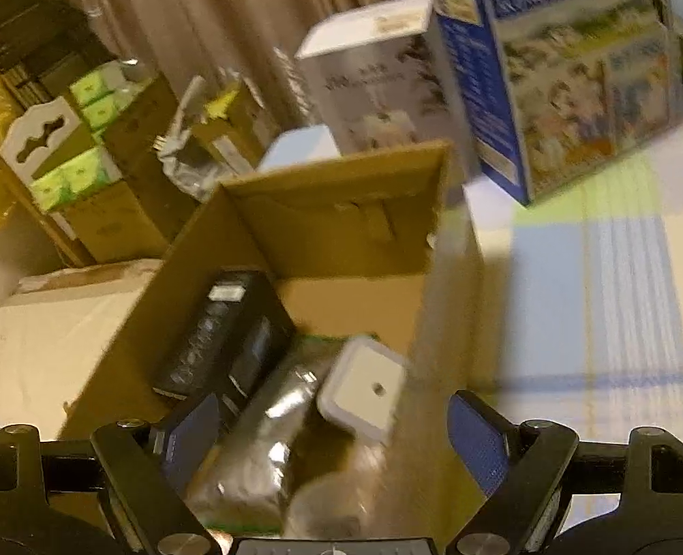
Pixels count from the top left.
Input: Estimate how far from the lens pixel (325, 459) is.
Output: ~0.329 metres
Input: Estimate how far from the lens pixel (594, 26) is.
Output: ~0.375 metres
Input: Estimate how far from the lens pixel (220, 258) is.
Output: ~0.446 metres
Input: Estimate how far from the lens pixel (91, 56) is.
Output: ~1.706 metres
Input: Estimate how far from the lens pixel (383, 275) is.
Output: ~0.474 metres
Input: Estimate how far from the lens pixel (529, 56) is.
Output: ~0.379 metres
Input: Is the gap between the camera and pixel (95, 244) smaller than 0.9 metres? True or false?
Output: false
